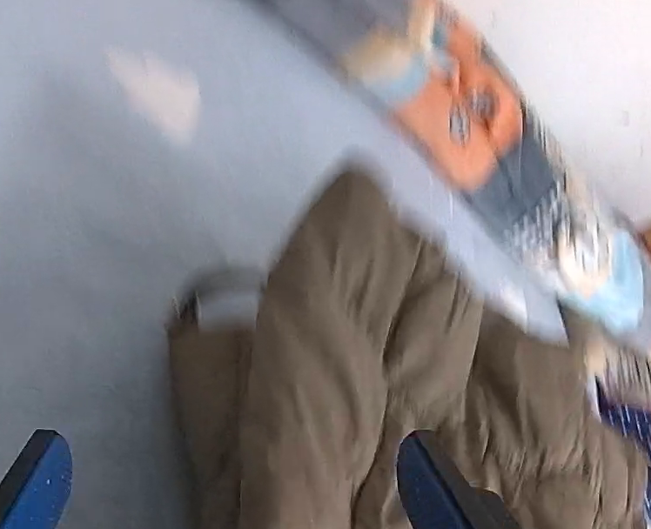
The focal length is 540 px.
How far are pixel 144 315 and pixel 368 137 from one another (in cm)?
43.3

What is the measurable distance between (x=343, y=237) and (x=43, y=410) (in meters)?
0.14

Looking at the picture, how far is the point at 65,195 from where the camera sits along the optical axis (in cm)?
25.3

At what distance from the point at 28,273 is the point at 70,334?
0.113 ft

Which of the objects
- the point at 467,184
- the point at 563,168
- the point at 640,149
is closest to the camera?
the point at 467,184

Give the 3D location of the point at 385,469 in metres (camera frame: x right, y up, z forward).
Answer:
(0.024, -0.076, 0.191)

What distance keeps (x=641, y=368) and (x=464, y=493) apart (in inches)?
46.35

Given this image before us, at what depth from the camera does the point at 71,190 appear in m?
0.26

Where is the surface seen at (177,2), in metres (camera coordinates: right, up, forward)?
(-0.131, 0.252, 0.453)

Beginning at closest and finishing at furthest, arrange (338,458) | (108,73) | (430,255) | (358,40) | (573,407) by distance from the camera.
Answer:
(338,458) → (430,255) → (573,407) → (108,73) → (358,40)

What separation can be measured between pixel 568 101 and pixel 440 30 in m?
0.64

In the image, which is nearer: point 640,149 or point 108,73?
point 108,73

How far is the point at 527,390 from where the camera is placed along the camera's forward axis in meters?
0.27

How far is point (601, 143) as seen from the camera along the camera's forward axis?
49.48 inches

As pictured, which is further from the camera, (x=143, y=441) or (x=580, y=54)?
(x=580, y=54)

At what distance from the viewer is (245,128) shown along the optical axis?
1.398 feet

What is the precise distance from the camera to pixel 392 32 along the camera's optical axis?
0.63 metres

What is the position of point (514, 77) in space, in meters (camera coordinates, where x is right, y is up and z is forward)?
(0.451, 0.433, 1.146)

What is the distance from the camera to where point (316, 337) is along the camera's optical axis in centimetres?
18.6

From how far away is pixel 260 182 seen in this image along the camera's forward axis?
0.40 metres

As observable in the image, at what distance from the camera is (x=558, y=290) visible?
89.7cm

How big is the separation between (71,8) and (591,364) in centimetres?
99.4
